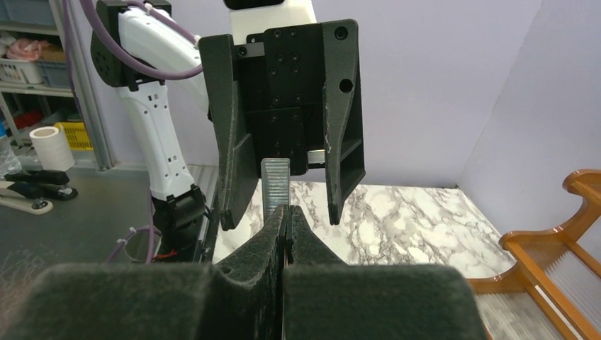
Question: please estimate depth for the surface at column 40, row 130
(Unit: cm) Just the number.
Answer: 73.1

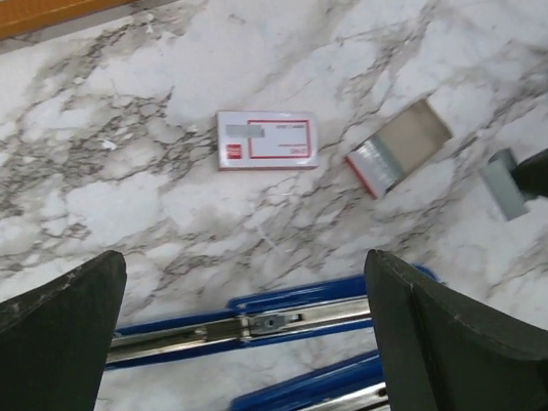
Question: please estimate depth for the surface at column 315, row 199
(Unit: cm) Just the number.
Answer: 31.4

